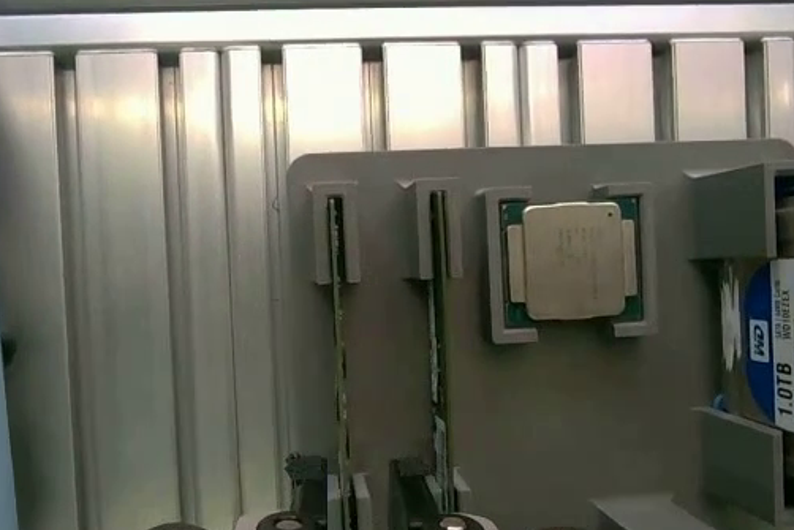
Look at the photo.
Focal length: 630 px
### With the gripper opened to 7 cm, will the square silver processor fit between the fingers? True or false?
true

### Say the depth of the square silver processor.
23.1 cm

